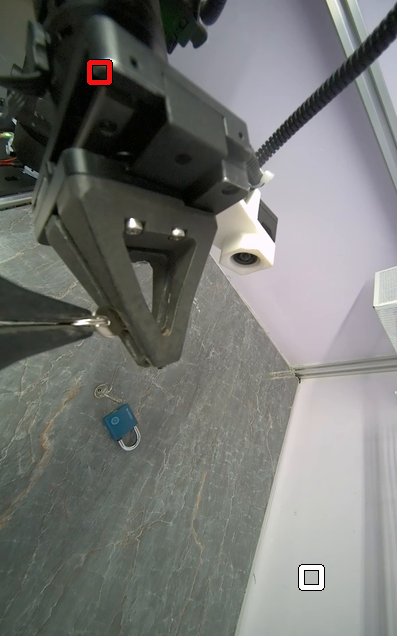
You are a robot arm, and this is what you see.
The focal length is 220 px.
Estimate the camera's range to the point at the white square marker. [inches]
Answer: 15.5
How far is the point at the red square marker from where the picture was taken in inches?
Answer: 2.4
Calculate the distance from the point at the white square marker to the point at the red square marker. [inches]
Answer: 25.5
